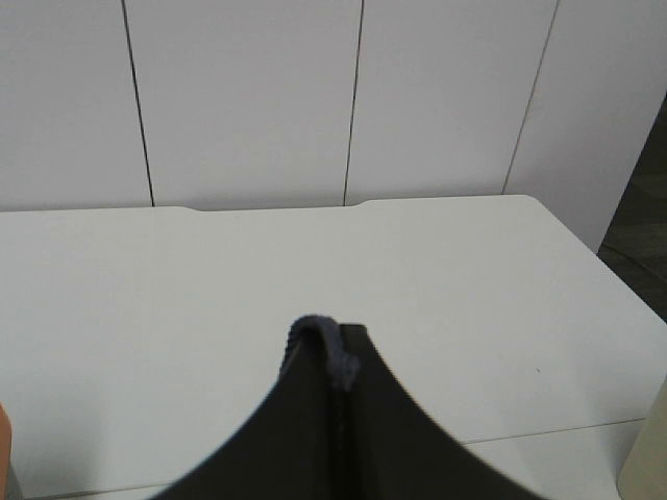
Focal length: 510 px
Question: Measure how far pixel (561, 447) and pixel (278, 107) are from each other.
[A] 750 millimetres
[B] 372 millimetres
Answer: A

Question: Which one's further back, pixel (538, 234) or pixel (106, 90)?
[A] pixel (106, 90)
[B] pixel (538, 234)
Answer: B

Question: Find the distance between pixel (394, 350) and the camera.
[A] 780 millimetres
[B] 1675 millimetres
[C] 3597 millimetres
[D] 363 millimetres
Answer: A

Question: At what distance from the camera does pixel (133, 199) appear?
[A] 1075 millimetres
[B] 505 millimetres
[C] 2289 millimetres
Answer: A

Question: Which would the camera see as farther away: pixel (616, 190) or pixel (278, 107)?
[A] pixel (278, 107)
[B] pixel (616, 190)
Answer: B

Question: Depth reading at pixel (561, 447)?
[A] 323 millimetres
[B] 656 millimetres
Answer: B

